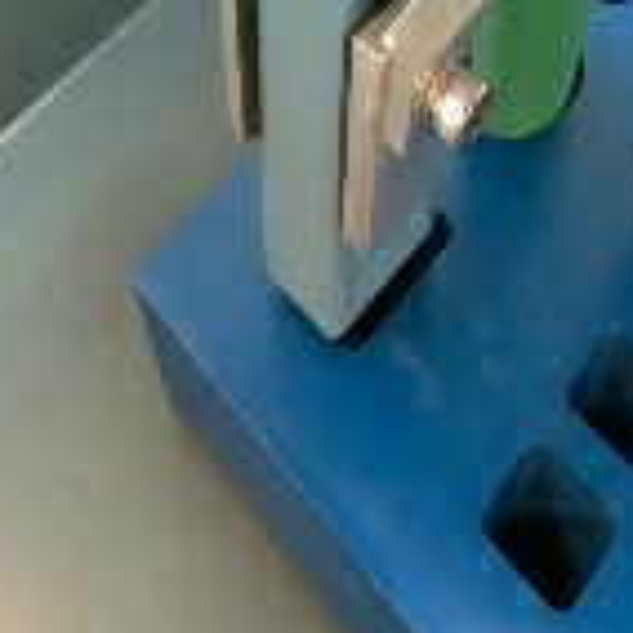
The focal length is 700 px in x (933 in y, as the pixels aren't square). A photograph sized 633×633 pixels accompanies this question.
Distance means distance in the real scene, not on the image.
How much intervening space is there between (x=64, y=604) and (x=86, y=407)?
0.160ft

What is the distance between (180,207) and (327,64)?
0.150 meters

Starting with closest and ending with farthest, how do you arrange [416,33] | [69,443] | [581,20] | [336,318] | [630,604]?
[416,33] → [630,604] → [336,318] → [581,20] → [69,443]

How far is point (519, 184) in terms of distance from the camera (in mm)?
197

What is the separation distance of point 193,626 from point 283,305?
2.92 inches

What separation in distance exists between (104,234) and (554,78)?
0.164 m

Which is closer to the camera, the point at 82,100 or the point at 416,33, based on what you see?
the point at 416,33

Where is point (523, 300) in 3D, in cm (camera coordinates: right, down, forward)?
(5.3, -0.3, 18.0)

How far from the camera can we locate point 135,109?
291 millimetres

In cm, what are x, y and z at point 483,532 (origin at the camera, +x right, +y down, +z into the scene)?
(3.8, 3.7, 16.1)

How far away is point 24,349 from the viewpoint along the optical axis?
0.785 ft

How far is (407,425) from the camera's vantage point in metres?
0.166

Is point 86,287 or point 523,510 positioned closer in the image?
point 523,510

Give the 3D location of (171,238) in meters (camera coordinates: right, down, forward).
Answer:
(-0.041, -0.017, 0.194)

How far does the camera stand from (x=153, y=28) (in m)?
0.313

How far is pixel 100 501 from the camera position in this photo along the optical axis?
21.4 centimetres

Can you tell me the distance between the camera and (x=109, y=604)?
0.201 meters

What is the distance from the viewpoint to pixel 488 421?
0.166 meters

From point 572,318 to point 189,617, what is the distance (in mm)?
121

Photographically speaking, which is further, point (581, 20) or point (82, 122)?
point (82, 122)

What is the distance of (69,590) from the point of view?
203 mm

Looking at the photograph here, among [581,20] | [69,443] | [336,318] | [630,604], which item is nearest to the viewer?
[630,604]
